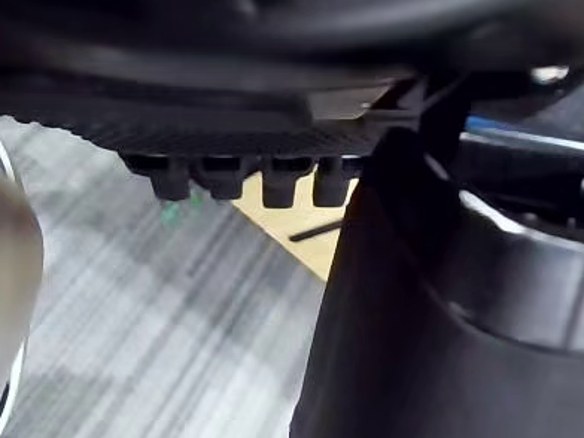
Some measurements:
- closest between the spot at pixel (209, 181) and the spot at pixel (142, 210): the spot at pixel (209, 181)
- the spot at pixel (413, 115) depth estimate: 0.067 meters
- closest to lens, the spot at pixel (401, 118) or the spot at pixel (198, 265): the spot at pixel (401, 118)
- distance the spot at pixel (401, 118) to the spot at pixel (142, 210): 0.650 meters
